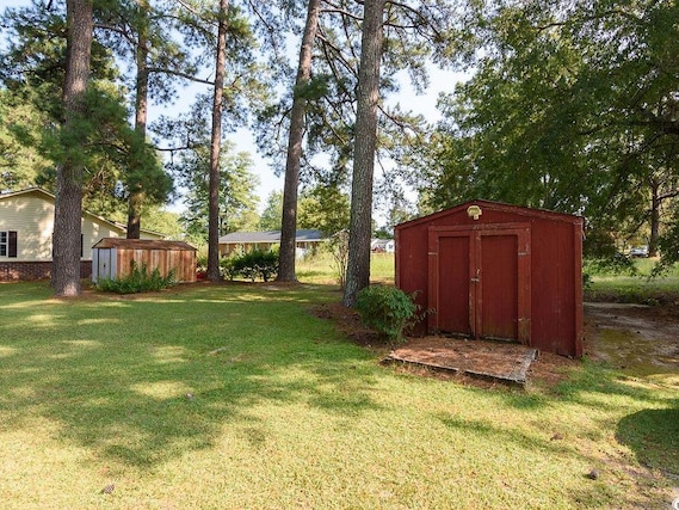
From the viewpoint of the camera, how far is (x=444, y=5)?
34.5ft

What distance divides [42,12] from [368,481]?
54.6 feet

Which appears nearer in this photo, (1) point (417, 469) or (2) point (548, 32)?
(1) point (417, 469)

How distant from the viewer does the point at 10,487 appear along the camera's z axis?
7.66ft

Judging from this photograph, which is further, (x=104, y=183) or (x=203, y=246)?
(x=203, y=246)

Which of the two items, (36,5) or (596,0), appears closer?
(596,0)

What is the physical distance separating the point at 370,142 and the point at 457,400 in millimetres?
5940

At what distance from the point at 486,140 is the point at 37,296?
13.3 metres

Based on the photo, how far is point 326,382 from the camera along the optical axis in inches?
168

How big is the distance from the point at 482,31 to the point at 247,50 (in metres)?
10.5

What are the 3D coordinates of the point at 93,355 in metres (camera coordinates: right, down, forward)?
(-3.21, 1.31, 5.20)

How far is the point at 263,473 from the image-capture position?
2525 mm

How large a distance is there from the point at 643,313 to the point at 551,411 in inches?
296

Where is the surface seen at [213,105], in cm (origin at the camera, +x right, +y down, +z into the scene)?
(-524, -619, 1649)

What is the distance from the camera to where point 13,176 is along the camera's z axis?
2779 cm

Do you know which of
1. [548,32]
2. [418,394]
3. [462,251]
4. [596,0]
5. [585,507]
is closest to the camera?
[585,507]

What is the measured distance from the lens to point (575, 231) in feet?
17.4

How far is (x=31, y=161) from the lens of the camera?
26.9m

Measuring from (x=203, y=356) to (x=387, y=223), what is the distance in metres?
13.4

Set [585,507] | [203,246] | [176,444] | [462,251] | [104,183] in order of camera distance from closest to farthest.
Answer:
[585,507] < [176,444] < [462,251] < [104,183] < [203,246]

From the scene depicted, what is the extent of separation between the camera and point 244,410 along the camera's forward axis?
349 cm

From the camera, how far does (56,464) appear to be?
8.49 feet

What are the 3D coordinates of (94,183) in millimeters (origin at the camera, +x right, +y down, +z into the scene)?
(-10005, -2931, 16271)
